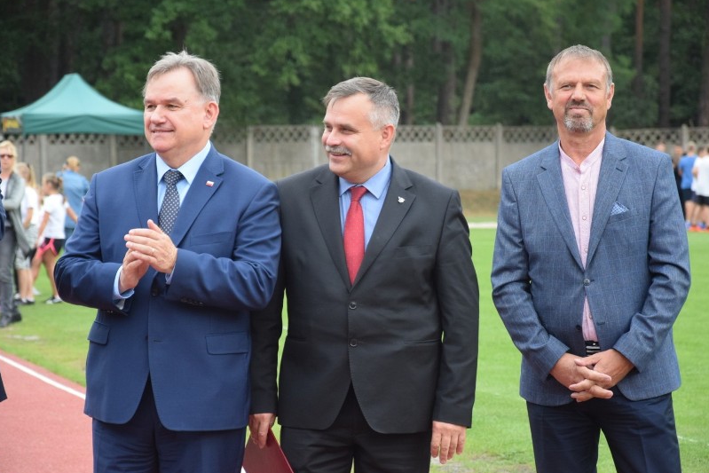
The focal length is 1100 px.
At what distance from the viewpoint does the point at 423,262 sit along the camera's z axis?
14.1 feet

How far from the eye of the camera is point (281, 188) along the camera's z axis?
4.47m

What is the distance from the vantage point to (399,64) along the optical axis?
44.6m

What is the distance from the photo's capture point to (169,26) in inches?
1450

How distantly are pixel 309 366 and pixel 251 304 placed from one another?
1.65 feet

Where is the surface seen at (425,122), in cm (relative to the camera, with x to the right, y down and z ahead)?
(334, -535, 5174)

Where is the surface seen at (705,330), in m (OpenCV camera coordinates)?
(3.99, 1.07, 12.45)

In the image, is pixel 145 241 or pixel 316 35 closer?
pixel 145 241

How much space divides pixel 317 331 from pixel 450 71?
41.0 meters

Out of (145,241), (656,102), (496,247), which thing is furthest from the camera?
(656,102)

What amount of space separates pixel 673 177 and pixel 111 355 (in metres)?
2.36

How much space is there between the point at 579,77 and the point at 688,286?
3.10ft

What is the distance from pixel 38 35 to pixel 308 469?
37.2 metres

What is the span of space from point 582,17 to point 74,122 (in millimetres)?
23048

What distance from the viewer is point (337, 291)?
4.28m

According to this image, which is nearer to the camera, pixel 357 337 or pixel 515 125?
pixel 357 337

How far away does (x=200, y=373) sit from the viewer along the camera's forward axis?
4.00 metres

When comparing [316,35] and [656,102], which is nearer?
[316,35]

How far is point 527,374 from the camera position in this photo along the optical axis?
4.58 m

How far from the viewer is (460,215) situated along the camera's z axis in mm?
4441

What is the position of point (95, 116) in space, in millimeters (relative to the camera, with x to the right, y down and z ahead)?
(-5679, -2625, 24087)

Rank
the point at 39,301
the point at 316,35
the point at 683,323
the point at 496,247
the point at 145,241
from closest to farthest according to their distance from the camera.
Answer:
the point at 145,241 → the point at 496,247 → the point at 683,323 → the point at 39,301 → the point at 316,35

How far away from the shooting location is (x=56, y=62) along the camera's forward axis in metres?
41.1
